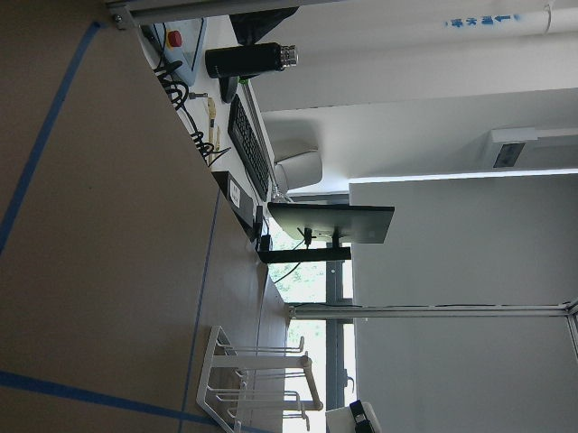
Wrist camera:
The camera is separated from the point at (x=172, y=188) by 60.6 cm.
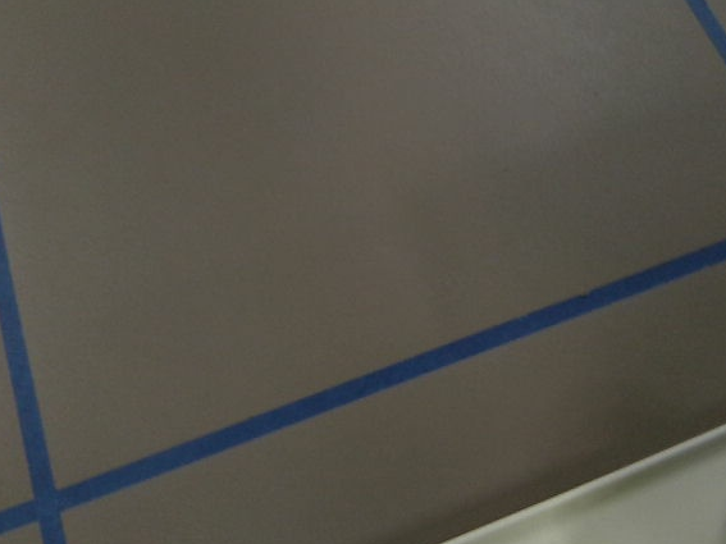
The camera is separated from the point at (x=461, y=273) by 30.6 cm.
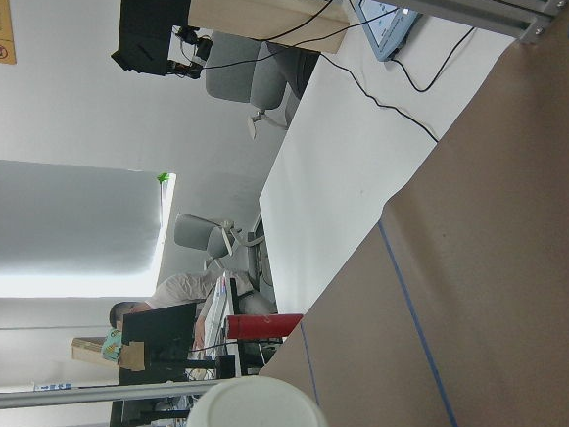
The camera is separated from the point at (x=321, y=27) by 113.0 cm.
